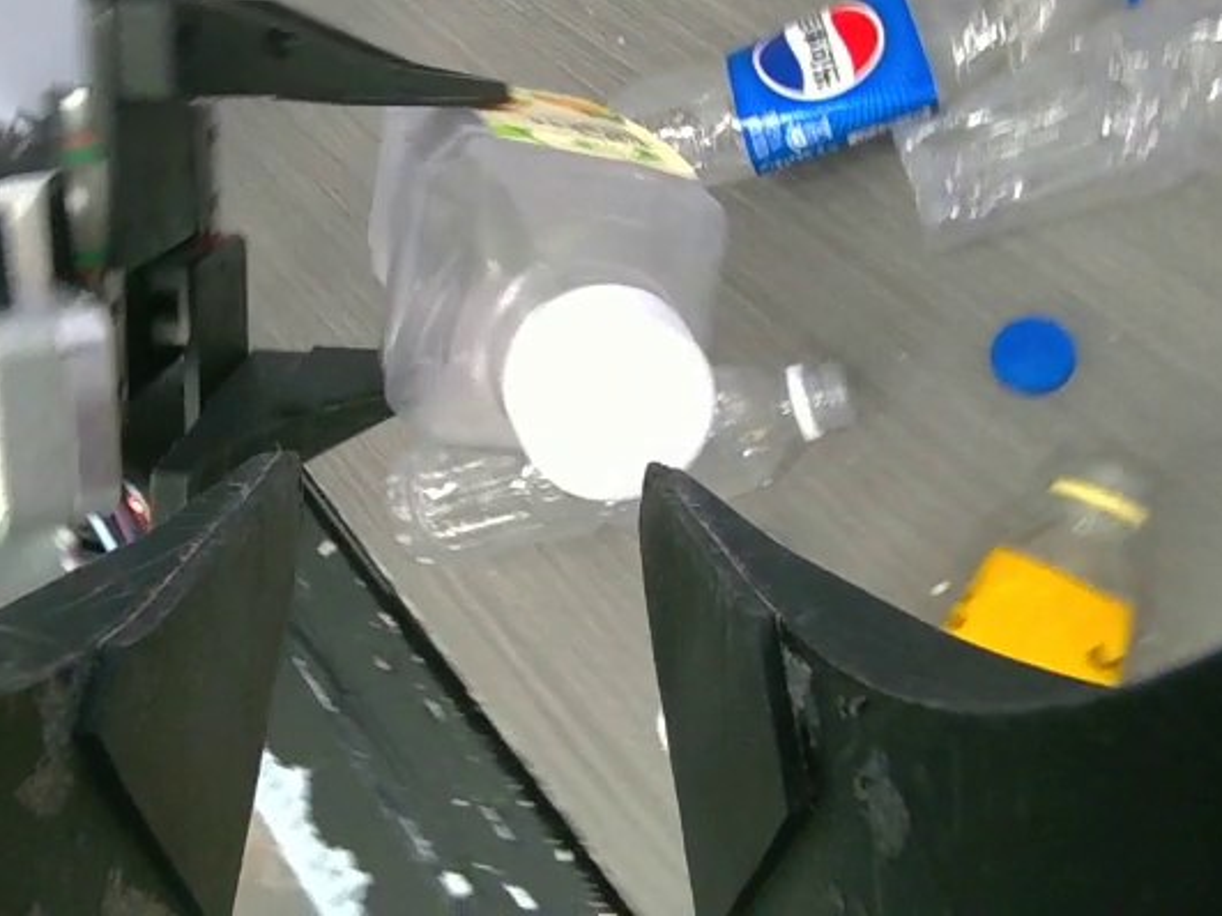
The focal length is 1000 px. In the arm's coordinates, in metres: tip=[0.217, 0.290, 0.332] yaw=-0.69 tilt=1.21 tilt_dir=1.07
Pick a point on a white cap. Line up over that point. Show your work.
White cap: pixel (604, 380)
Spot straight below the gripper: (804, 598)
Gap right in the image ~ 0.007 m (measured in the arm's xy plane; from this camera angle, the point appears left of the landing spot)
Gap up in the image ~ 0.026 m
Image right, in the arm's axes = (cos(yaw), sin(yaw)) = (cos(-0.69), sin(-0.69)) = (0.771, -0.637)
Image up, in the arm's axes = (-sin(yaw), cos(yaw)) = (0.637, 0.771)
Move = gap right * image right + gap up * image up = 0.007 * (0.771, -0.637) + 0.026 * (0.637, 0.771) = (0.022, 0.016) m
Goal = tip + move = (0.217, 0.290) + (0.022, 0.016) = (0.239, 0.306) m
Distance to move = sqrt(0.022**2 + 0.016**2) = 0.027 m
Lined up before the move (within 0.02 m)? 0.027 >= 0.02, so no
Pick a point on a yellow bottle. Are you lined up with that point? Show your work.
Yellow bottle: pixel (1043, 611)
Spot straight below the gripper: (804, 598)
Gap right in the image ~ 0.087 m
Gap up in the image ~ -0.010 m
Image right, in the arm's axes = (cos(yaw), sin(yaw)) = (cos(-0.69), sin(-0.69)) = (0.771, -0.637)
Image up, in the arm's axes = (-sin(yaw), cos(yaw)) = (0.637, 0.771)
Move = gap right * image right + gap up * image up = 0.087 * (0.771, -0.637) + (-0.010) * (0.637, 0.771) = (0.061, -0.063) m
Goal = tip + move = (0.217, 0.290) + (0.061, -0.063) = (0.278, 0.227) m
Distance to move = sqrt(0.061**2 + (-0.063)**2) = 0.088 m
Lined up (within 0.02 m)? 0.088 >= 0.02, so no
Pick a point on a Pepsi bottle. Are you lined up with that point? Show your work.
Pepsi bottle: pixel (875, 58)
Spot straight below the gripper: (804, 598)
Gap right in the image ~ 0.056 m
Gap up in the image ~ 0.208 m
Image right, in the arm's axes = (cos(yaw), sin(yaw)) = (cos(-0.69), sin(-0.69)) = (0.771, -0.637)
Image up, in the arm's axes = (-sin(yaw), cos(yaw)) = (0.637, 0.771)
Move = gap right * image right + gap up * image up = 0.056 * (0.771, -0.637) + 0.208 * (0.637, 0.771) = (0.176, 0.125) m
Goal = tip + move = (0.217, 0.290) + (0.176, 0.125) = (0.393, 0.415) m
Distance to move = sqrt(0.176**2 + 0.125**2) = 0.216 m
Lined up (within 0.02 m)? 0.216 >= 0.02, so no
